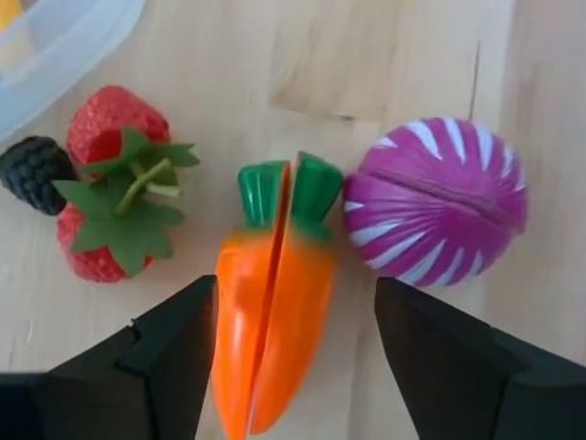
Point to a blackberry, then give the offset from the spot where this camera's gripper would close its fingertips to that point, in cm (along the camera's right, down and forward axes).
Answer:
[33, 171], offset (-8.5, -3.6, 1.0)

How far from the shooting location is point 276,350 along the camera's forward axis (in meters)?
0.113

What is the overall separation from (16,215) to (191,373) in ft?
0.321

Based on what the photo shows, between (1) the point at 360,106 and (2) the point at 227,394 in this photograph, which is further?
(1) the point at 360,106

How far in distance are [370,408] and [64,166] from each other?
0.138 metres

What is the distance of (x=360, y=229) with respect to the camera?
0.121 meters

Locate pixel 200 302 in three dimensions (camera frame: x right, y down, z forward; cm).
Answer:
(-2.0, 1.8, 8.5)

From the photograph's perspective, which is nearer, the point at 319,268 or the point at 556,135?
the point at 319,268

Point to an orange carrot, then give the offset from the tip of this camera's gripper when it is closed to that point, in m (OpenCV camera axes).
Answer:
(270,304), offset (-0.008, 0.004, 0.005)

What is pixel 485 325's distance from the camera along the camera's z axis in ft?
0.256

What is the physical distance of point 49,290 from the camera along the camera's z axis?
0.130 meters

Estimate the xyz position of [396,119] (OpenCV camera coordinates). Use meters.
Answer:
(0.041, -0.040, 0.163)

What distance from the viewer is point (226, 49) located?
153mm

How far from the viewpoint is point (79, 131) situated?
117 mm

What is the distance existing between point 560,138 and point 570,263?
0.052m

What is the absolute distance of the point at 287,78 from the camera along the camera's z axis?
0.157 meters

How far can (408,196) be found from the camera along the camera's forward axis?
11.4 cm

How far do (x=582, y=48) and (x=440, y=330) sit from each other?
16.9cm

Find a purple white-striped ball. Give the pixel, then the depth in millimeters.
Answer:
(435,201), 112 millimeters
